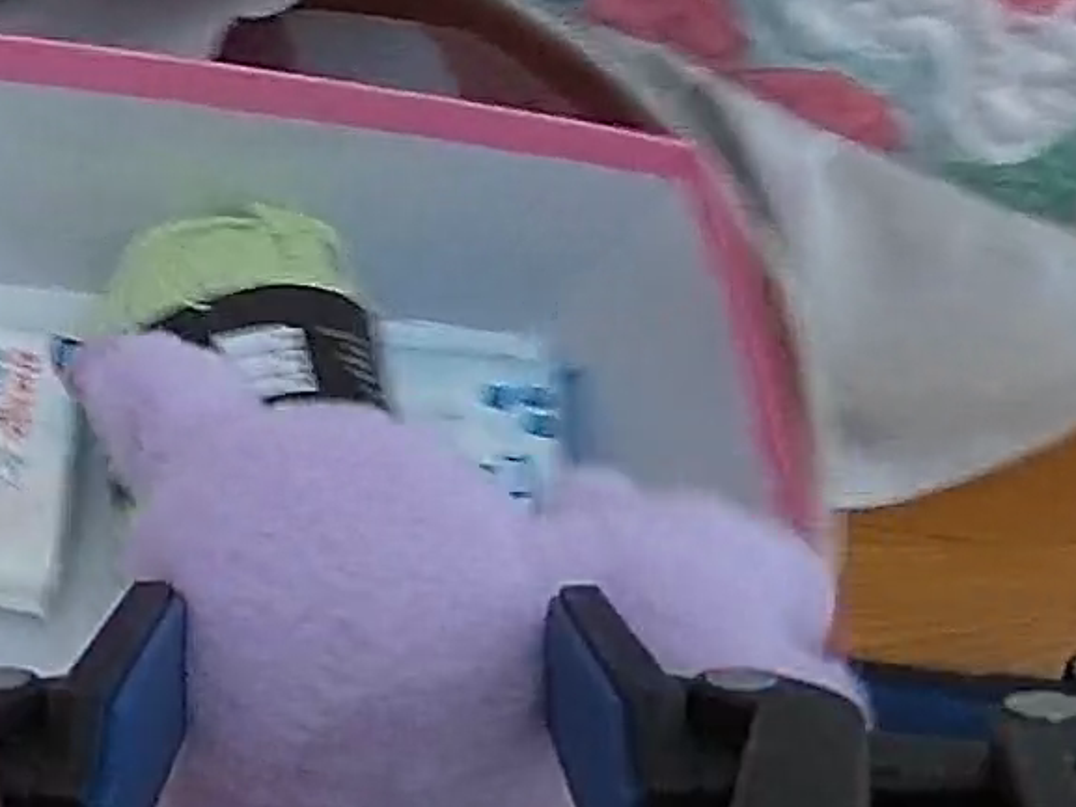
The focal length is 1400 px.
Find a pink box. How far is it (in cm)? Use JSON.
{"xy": [157, 81], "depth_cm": 34.8}
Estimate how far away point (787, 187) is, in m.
0.409
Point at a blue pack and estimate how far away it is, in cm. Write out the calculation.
Pixel: (513, 412)
Endpoints: (389, 319), (567, 451)
Size in the image = √((567 - 389)² + (451 - 319)²) = 222 px
True size ≈ 7.2 cm
Depth = focal length · true size / size in the image = 1400 · 7.2 / 222 = 45.4 cm
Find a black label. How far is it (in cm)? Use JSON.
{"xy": [293, 340], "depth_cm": 35.4}
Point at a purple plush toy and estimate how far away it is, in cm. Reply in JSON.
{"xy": [345, 615], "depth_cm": 14.7}
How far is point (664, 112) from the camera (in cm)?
39.9
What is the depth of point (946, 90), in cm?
36.7
